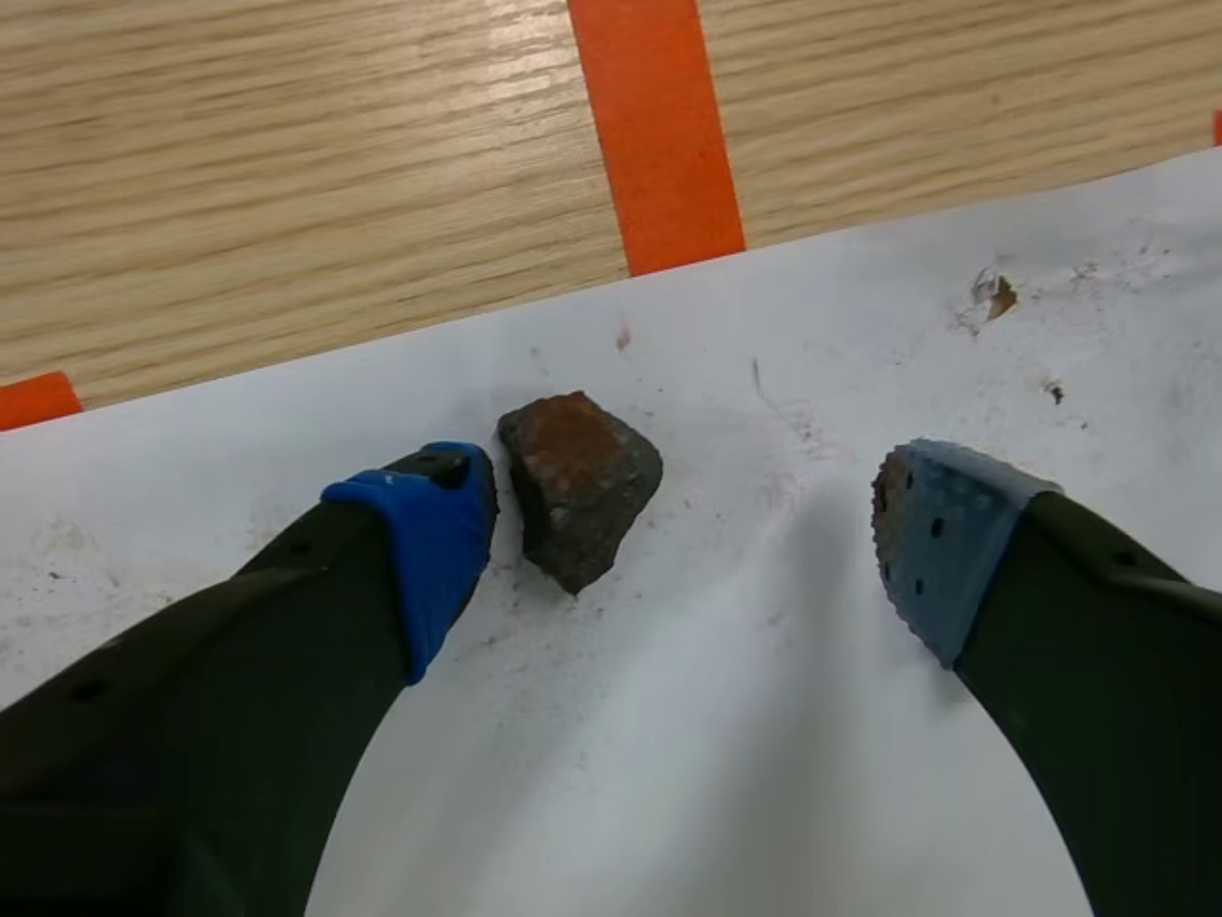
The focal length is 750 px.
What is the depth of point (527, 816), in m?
0.128
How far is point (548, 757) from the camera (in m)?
0.127
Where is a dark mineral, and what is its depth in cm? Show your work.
Pixel: (579, 488)
Edge pixels: (498, 437), (627, 530)
Apparent span = √((627 − 498)² + (530 − 437)²) = 159 px
Actual span ≈ 2.4 cm
Distance from the camera = focal length × actual span / apparent span = 750 × 2.4 / 159 = 11.3 cm
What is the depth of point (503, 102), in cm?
11.0
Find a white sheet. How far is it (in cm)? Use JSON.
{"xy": [802, 726], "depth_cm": 13.6}
